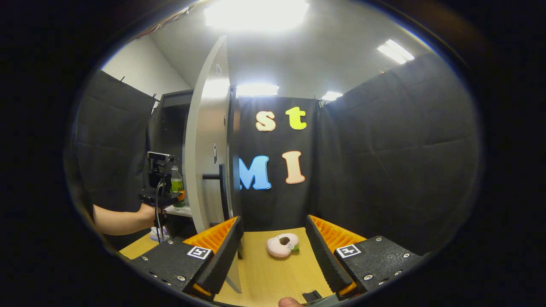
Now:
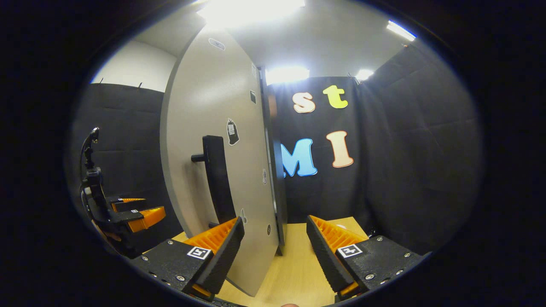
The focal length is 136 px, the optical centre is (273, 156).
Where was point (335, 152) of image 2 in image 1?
[289, 170]
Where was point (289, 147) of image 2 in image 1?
[247, 162]
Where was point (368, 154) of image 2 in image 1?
[319, 173]
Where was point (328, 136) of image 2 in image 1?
[284, 155]
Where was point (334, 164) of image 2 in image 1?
[287, 181]
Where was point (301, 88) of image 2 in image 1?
[266, 106]
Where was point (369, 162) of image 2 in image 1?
[319, 180]
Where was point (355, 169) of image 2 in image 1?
[306, 186]
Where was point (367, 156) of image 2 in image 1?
[318, 175]
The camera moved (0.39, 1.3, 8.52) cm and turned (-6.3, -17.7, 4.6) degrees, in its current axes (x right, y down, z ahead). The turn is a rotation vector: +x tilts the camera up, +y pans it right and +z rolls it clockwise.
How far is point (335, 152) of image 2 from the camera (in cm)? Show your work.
Same point in image 1: (289, 170)
Lens distortion: small
Without the rotation = (289, 170) rotated by (6.3, 17.7, -4.6) degrees = (335, 152)
Disparity in x = 335 - 335 = 0 px, too small to triangulate
Depth by eye ≈ 89.4 cm
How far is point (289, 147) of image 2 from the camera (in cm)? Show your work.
Same point in image 1: (247, 162)
Lens distortion: small
Without the rotation = (247, 162) rotated by (6.3, 17.7, -4.6) degrees = (289, 147)
Disparity in x = 289 - 289 = 0 px, too small to triangulate
Depth by eye ≈ 95.2 cm
